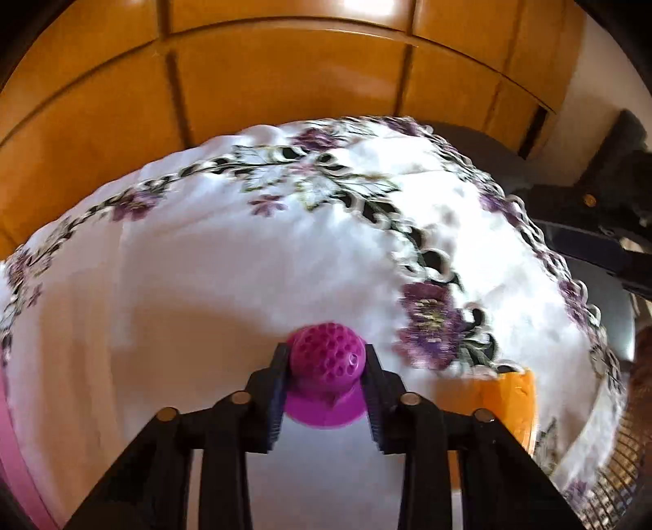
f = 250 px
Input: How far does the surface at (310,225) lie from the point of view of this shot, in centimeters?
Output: Around 17.9 centimeters.
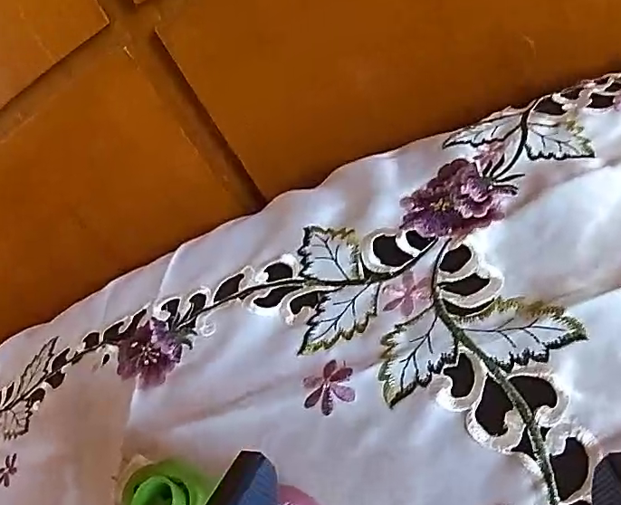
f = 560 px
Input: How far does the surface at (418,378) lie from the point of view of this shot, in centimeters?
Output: Around 23.8 centimeters.
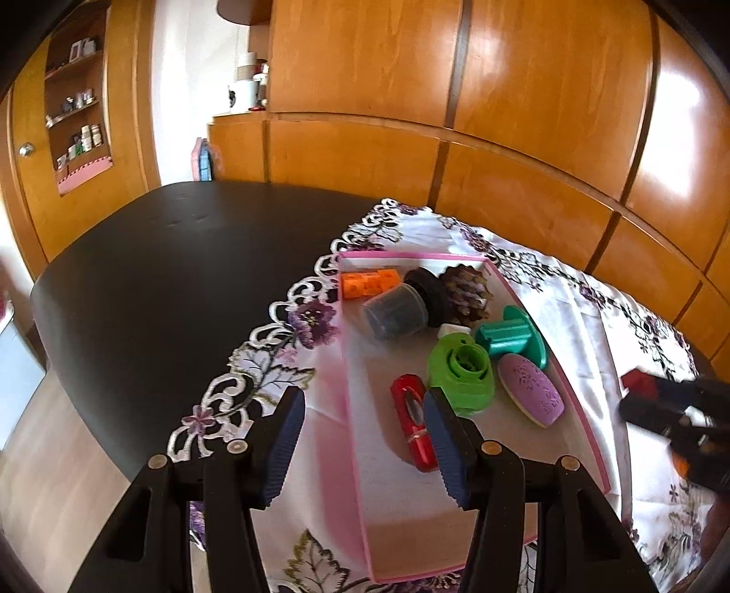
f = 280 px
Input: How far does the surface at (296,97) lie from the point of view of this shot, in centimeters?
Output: Around 42.8 centimeters.
